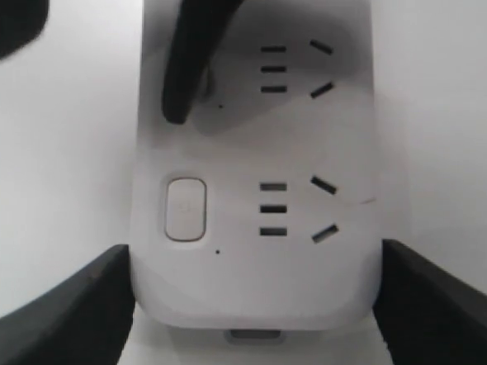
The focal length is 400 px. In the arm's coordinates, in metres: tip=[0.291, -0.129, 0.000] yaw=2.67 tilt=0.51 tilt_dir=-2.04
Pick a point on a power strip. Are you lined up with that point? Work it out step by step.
Power strip: at (252, 286)
Spot straight below the gripper: (255, 288)
Error right in the picture ≈ -0.001 m
Error up in the picture ≈ 0.002 m
Picture right, in the arm's axes = (cos(yaw), sin(yaw)) = (cos(2.67), sin(2.67)) = (-0.891, 0.454)
Picture up, in the arm's axes = (-sin(yaw), cos(yaw)) = (-0.454, -0.891)
Move = error right × picture right + error up × picture up = -0.001 × (-0.891, 0.454) + 0.002 × (-0.454, -0.891) = (0.000, -0.002) m
New position = tip + move = (0.291, -0.129) + (0.000, -0.002) = (0.291, -0.131) m
Distance to move = √(0.000² + (-0.002)²) = 0.002 m
Lined up (within 0.02 m)? 0.002 < 0.02, so yes
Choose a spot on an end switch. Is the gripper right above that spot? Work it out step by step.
End switch: at (186, 209)
Spot straight below the gripper: (255, 288)
Error right in the picture ≈ -0.019 m
Error up in the picture ≈ 0.022 m
Picture right, in the arm's axes = (cos(yaw), sin(yaw)) = (cos(2.67), sin(2.67)) = (-0.891, 0.454)
Picture up, in the arm's axes = (-sin(yaw), cos(yaw)) = (-0.454, -0.891)
Move = error right × picture right + error up × picture up = -0.019 × (-0.891, 0.454) + 0.022 × (-0.454, -0.891) = (0.007, -0.028) m
New position = tip + move = (0.291, -0.129) + (0.007, -0.028) = (0.298, -0.157) m
Distance to move = √(0.007² + (-0.028)²) = 0.029 m
Lined up (within 0.02 m)? 0.029 ≥ 0.02, so no
